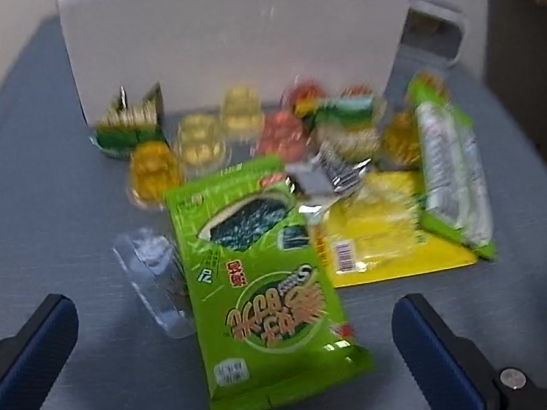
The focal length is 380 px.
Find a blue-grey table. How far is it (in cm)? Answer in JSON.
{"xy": [8, 252], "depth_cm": 22.6}
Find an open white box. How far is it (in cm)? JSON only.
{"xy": [231, 35], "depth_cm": 27.5}
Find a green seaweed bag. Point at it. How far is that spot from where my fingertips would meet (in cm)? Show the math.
Where the fingertips would meet: at (236, 285), depth ~ 13.1 cm
Green seaweed bag: at (264, 289), depth ~ 18.6 cm
Ahead = object depth - fingertip depth = 18.6 - 13.1 = 5.5 cm
Right of the fingertips ~ 1.4 cm
Down from the fingertips ~ 1.7 cm
Distance = sqrt(ahead**2 + right**2 + down**2) = sqrt(5.5**2 + 1.4**2 + 1.7**2) = 5.9 cm
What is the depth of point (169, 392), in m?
0.176
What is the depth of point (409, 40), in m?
0.405
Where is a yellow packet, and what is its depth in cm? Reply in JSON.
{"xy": [388, 236], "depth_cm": 22.5}
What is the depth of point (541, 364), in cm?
17.5
